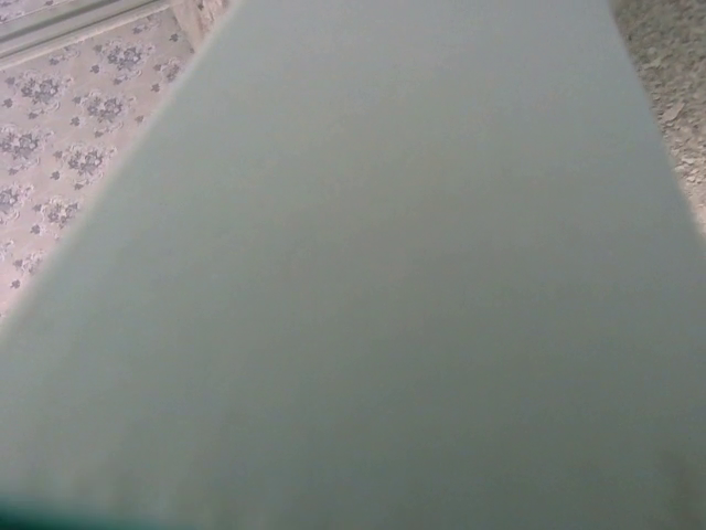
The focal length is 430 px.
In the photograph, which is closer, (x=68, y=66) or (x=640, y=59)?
(x=640, y=59)

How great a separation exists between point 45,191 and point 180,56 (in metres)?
0.295

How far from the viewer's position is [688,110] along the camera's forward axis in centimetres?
10.5

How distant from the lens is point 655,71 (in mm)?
106

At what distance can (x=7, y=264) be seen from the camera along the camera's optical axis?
0.637 metres

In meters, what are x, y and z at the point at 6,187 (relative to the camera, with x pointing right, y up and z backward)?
(-0.515, 0.116, -0.630)

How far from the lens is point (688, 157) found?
0.361 ft

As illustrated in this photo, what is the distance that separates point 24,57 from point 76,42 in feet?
0.239

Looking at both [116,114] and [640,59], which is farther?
[116,114]

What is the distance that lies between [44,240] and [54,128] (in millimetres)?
169

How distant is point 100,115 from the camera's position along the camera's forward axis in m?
0.660

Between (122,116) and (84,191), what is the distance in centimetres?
13.2

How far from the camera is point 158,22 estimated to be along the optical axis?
0.675 metres

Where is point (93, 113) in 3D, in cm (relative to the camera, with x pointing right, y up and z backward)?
(-40.2, 23.5, -65.7)

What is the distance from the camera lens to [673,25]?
9.8 centimetres

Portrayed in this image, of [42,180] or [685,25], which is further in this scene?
[42,180]

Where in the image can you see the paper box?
(375, 287)

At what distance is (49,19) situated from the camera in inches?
24.02
